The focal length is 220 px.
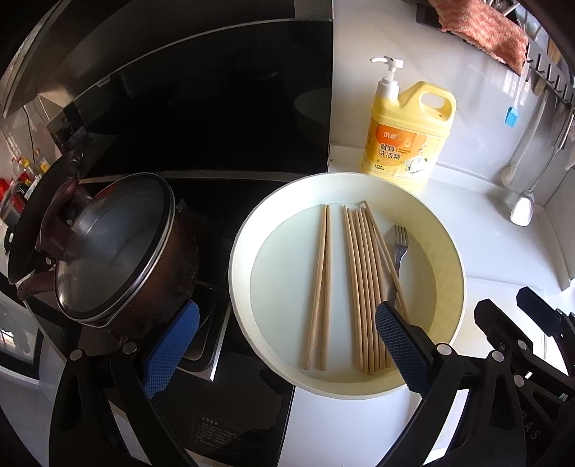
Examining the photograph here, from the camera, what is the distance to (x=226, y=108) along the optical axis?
0.31 meters

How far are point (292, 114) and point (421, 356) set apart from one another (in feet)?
1.12

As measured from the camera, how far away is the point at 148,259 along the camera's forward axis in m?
0.15

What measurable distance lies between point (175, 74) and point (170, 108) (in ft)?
0.24

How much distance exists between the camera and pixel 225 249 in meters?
0.29

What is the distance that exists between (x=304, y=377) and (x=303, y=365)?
0.02 metres

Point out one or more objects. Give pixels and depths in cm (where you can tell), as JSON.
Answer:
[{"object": "white bowl", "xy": [451, 248], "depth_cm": 23.3}, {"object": "pot", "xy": [143, 248]}]

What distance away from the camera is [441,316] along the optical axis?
0.719 feet

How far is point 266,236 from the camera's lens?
311mm

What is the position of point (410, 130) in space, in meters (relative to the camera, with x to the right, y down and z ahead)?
(0.186, -0.168, 0.267)

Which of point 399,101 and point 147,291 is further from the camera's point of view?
point 399,101

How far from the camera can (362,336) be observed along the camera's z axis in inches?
9.10

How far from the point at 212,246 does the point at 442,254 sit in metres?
0.32

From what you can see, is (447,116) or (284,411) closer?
(284,411)

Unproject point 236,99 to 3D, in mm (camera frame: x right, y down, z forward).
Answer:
(-80, -223, 290)

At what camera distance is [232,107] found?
305 mm

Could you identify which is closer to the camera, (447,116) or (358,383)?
(358,383)

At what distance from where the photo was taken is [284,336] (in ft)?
0.79
